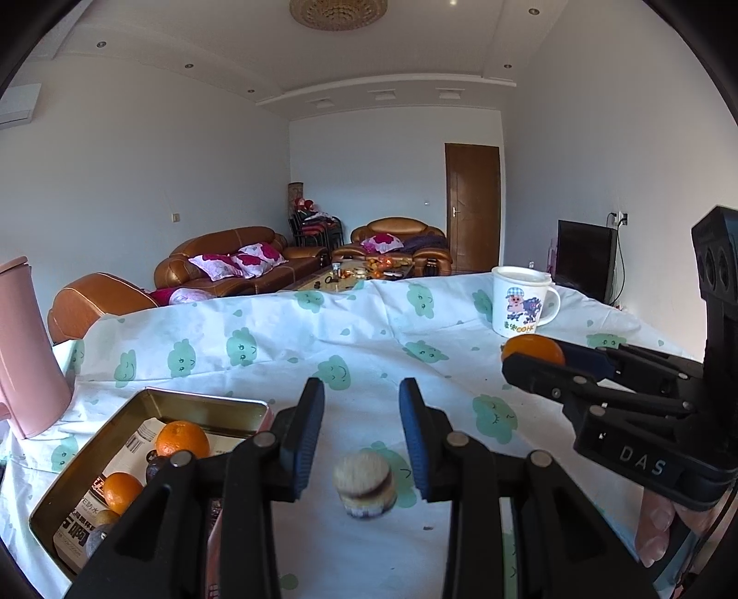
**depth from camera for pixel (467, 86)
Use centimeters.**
263.7 centimetres

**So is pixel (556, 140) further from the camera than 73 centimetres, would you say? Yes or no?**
yes

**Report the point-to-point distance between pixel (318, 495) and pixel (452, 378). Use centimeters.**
19.2 centimetres

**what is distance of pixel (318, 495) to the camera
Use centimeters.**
16.9 centimetres

